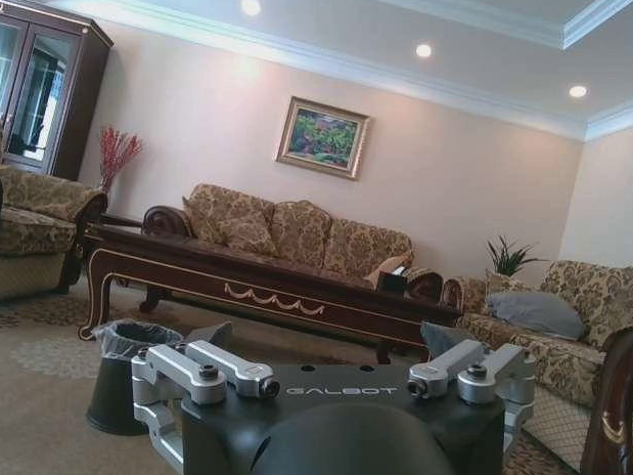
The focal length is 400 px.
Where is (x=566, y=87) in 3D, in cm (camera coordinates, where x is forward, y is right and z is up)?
(355.4, 220.0, 132.3)

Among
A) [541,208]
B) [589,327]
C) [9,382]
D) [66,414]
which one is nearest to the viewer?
[66,414]

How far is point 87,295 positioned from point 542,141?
422.7cm

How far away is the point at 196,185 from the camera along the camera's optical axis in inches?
140.03

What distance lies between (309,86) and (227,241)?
1.755 meters

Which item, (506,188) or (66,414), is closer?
(66,414)

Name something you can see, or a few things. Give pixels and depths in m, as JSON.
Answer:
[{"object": "table", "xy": [263, 289], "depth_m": 1.777}, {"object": "trash bin", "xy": [124, 372], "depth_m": 1.088}]

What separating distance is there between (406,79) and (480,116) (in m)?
0.818

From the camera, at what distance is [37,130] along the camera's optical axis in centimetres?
340.1

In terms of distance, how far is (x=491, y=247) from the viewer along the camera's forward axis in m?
3.786

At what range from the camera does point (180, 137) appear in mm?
3791

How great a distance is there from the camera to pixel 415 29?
3190mm

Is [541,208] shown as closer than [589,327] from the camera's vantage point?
No

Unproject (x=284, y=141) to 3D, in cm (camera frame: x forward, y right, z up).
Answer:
(384.5, -30.5, 91.7)

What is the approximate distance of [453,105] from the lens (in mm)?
3971

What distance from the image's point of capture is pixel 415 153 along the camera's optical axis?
393.9cm

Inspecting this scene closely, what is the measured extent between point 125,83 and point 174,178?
102.1cm

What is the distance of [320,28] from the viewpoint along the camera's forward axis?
3504mm
